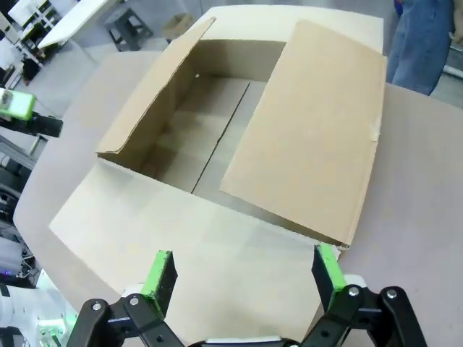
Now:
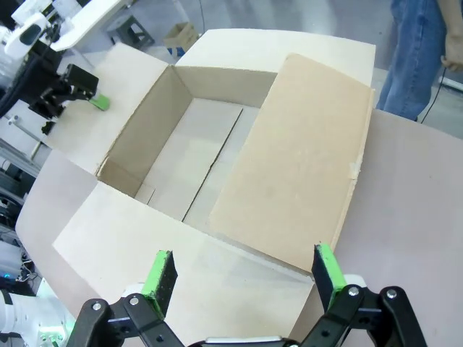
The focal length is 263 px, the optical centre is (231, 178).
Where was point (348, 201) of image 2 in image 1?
[370, 163]
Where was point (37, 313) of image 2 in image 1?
[36, 305]
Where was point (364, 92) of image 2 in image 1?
[376, 58]
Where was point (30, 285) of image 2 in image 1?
[31, 281]
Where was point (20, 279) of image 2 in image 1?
[21, 275]
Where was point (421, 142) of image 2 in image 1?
[433, 114]
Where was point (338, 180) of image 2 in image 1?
[359, 142]
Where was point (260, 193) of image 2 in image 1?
[277, 153]
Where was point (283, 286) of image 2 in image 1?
[306, 257]
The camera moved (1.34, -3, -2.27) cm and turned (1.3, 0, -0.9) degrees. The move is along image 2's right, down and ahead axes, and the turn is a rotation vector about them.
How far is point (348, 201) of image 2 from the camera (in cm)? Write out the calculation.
In image 1: (370, 163)
Lens distortion: too large to triangulate
Depth by eye ~ 24.8 cm
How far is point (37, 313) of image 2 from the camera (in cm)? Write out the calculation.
In image 1: (36, 305)
Lens distortion: too large to triangulate
Depth by eye ~ 47.9 cm
